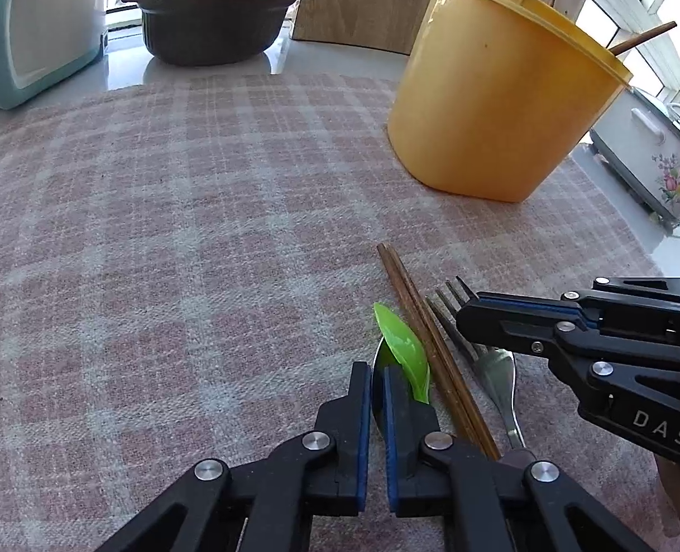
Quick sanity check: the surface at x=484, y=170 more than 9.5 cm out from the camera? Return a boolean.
true
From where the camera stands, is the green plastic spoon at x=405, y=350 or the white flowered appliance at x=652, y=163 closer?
the green plastic spoon
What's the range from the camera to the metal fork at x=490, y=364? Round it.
15 cm
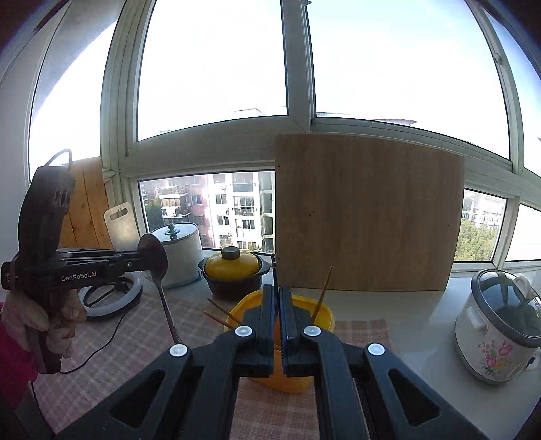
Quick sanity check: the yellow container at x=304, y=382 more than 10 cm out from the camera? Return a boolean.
true
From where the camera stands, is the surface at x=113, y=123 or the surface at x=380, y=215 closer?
the surface at x=380, y=215
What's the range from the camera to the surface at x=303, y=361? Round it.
7 cm
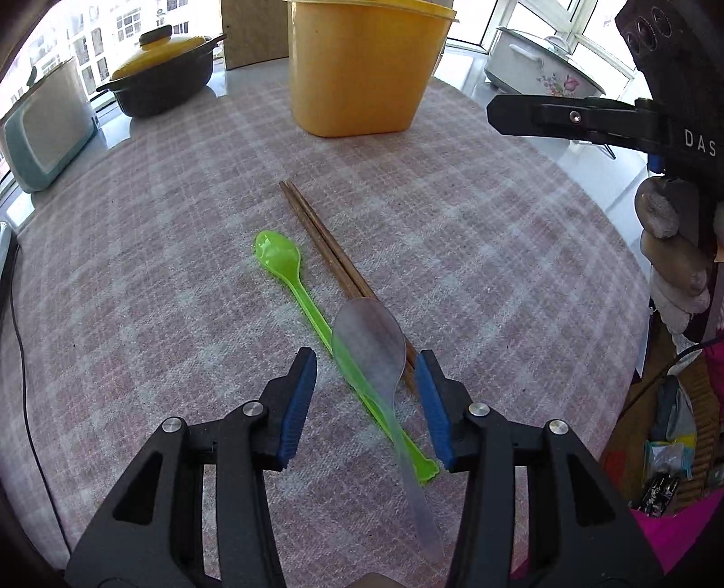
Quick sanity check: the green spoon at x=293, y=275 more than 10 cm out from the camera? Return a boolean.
true
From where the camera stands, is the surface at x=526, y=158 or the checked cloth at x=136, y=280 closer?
the checked cloth at x=136, y=280
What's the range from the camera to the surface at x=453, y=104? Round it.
32 cm
